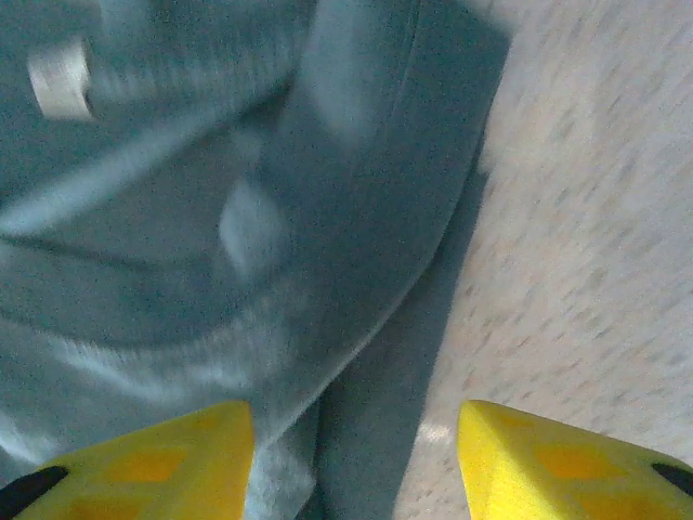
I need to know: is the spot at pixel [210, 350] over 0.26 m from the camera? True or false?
False.

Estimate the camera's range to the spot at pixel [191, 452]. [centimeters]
About 6.9 cm.

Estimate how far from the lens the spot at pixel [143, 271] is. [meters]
0.142 m from the camera.

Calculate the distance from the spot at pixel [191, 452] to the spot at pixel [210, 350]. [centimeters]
Looks like 6.2 cm.

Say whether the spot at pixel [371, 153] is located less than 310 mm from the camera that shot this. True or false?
True.

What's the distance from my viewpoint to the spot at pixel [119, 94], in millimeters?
127 mm, roughly.

